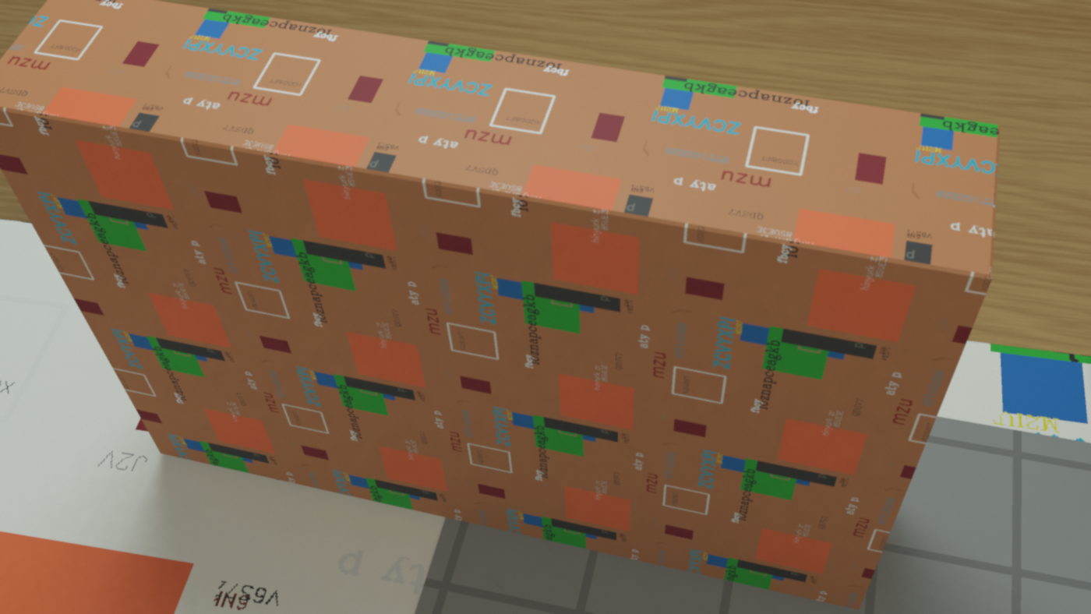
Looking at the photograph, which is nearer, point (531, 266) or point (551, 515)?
point (531, 266)

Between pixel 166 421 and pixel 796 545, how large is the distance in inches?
9.71

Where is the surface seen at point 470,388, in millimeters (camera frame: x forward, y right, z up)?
(400, -25, -27)

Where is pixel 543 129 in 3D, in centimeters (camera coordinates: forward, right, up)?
(33.3, -0.1, 4.9)

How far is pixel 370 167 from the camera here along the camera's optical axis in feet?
1.072

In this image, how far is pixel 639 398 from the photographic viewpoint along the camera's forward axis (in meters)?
0.378

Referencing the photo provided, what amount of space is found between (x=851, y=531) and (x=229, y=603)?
23.4cm

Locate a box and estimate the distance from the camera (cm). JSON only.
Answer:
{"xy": [510, 279], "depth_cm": 34.7}

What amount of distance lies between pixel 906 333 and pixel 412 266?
0.140 meters

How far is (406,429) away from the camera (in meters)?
0.433

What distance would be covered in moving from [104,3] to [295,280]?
0.104 m

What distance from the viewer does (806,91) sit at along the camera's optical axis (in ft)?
5.308

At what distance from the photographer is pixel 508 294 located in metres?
0.353

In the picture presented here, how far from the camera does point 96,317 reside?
0.428m

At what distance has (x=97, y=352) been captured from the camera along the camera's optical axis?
539mm

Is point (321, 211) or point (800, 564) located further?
point (800, 564)

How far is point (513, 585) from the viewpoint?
0.463 meters

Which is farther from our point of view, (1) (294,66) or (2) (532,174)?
(1) (294,66)
